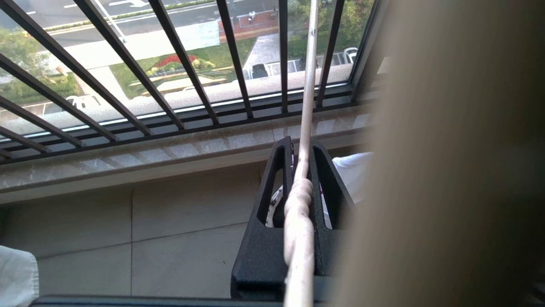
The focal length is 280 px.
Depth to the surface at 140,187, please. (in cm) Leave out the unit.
124.3
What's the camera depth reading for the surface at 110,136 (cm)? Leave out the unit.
100.5
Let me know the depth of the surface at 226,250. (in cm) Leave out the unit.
115.5
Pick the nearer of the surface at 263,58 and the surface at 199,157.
surface at 263,58
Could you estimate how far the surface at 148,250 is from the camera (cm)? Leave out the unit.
114.9
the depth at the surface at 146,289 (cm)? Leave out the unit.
109.2
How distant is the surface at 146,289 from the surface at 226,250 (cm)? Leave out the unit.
34.3
